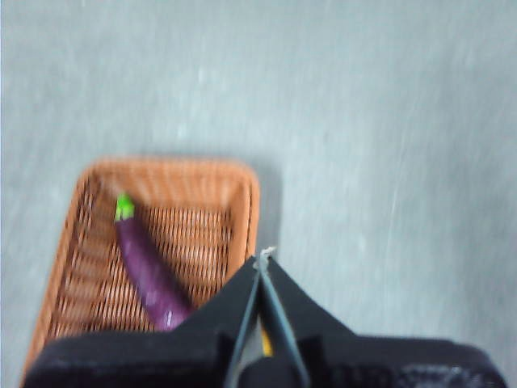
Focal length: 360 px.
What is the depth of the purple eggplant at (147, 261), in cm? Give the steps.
True span ~ 3.4 cm
Edges: (128, 272), (158, 255)
Span in the image = sqrt((158 - 128)**2 + (272 - 255)**2) = 34 px
Depth = focal length * true span / span in the image = 360 * 3.4 / 34 = 36.0 cm
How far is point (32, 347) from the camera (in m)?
0.324
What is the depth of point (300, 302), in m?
0.093
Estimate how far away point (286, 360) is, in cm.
8.1
